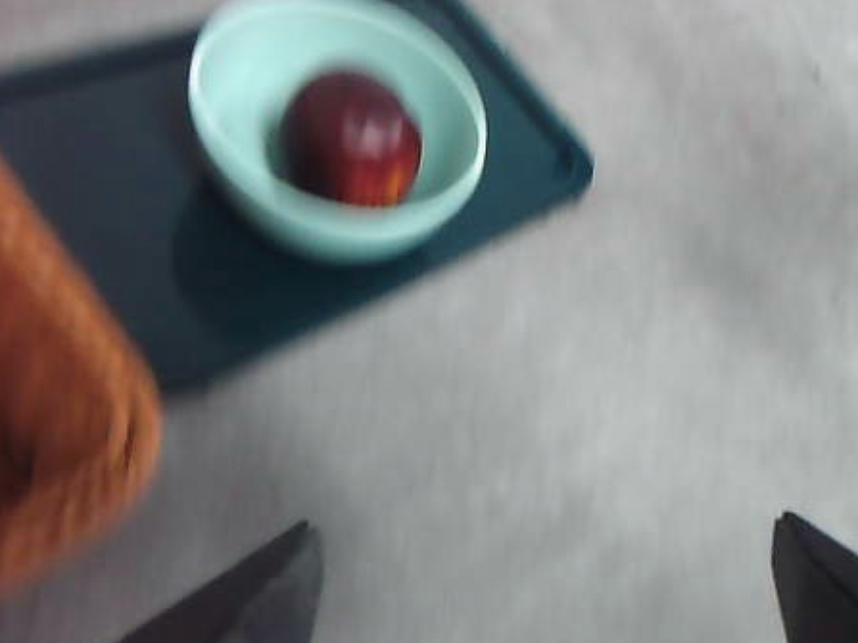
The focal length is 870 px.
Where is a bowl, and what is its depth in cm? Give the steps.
Location: (277, 35)
Edges: (194, 123), (484, 123)
Apparent span = 484 − 194 = 290 px
Real span ≈ 12.1 cm
Depth = focal length × real span ÷ apparent span = 870 × 12.1 ÷ 290 = 36.3 cm
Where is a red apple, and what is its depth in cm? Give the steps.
Location: (350, 135)
Edges: (283, 120), (419, 154)
Apparent span = √((419 − 283)² + (154 − 120)²) = 140 px
Real span ≈ 5.7 cm
Depth = focal length × real span ÷ apparent span = 870 × 5.7 ÷ 140 = 35.4 cm
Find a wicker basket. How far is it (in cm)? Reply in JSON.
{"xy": [39, 394], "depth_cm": 28.4}
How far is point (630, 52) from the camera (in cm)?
54.9
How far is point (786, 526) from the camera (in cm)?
11.7
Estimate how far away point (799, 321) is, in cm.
49.0
